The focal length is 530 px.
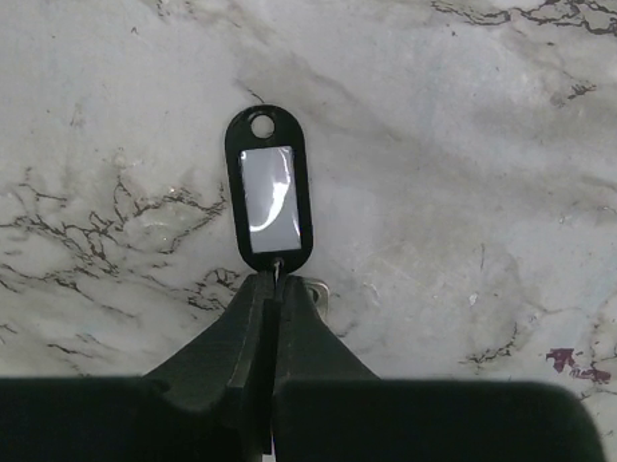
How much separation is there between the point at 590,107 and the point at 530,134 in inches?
0.71

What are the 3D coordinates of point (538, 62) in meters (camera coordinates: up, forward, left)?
(0.046, 0.141, -0.062)

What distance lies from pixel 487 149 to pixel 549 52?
3.0 centimetres

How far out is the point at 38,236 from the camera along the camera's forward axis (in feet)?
0.49

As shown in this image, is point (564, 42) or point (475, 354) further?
point (475, 354)

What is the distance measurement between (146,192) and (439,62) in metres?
0.09

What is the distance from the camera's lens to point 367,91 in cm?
14.1

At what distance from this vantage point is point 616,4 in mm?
138

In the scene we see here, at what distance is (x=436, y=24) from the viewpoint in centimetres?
13.7

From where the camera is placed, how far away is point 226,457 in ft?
0.20

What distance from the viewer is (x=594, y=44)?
14.1 cm

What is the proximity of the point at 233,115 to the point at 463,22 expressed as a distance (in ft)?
0.21

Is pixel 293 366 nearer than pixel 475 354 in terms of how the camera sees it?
Yes

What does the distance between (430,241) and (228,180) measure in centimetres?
6.2

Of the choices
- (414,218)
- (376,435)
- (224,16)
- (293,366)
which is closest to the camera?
(376,435)

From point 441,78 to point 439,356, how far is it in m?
0.09

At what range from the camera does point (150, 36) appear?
133 mm

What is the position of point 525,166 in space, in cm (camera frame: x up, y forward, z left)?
(1.8, 15.1, -6.2)

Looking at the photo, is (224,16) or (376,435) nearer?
(376,435)

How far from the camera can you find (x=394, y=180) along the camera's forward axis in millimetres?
150

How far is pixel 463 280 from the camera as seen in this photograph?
162mm

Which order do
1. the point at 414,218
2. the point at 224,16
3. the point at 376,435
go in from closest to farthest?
the point at 376,435
the point at 224,16
the point at 414,218

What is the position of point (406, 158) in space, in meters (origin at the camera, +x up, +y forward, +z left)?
(0.020, 0.148, -0.027)
